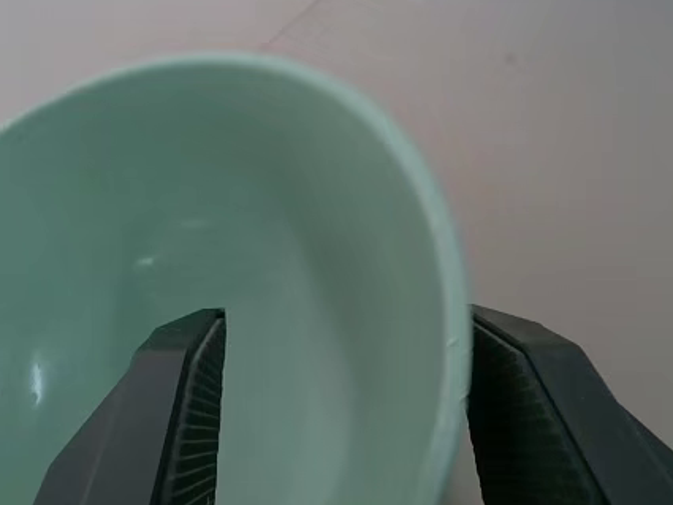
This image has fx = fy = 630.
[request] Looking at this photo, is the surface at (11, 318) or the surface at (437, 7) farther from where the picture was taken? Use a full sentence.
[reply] Between the surface at (437, 7) and the surface at (11, 318), the one that lies farther from the camera is the surface at (437, 7).
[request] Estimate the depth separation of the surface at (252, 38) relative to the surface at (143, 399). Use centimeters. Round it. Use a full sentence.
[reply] The camera's distance to the surface at (252, 38) is greater than its distance to the surface at (143, 399) by 18 centimetres.
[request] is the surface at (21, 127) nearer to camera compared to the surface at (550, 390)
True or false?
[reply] False.
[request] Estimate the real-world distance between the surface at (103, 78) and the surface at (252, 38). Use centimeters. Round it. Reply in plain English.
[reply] Straight-line distance, the surface at (103, 78) to the surface at (252, 38): 13 centimetres.
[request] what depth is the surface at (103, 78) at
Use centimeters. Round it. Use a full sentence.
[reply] Measured from the camera, the surface at (103, 78) is 12 centimetres away.
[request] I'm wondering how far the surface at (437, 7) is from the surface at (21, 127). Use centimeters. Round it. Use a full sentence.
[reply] The surface at (21, 127) and the surface at (437, 7) sit about 15 centimetres from each other.
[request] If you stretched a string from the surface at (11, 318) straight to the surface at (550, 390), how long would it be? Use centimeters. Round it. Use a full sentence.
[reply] The estimated distance from the surface at (550, 390) to the surface at (11, 318) is 12 centimetres.
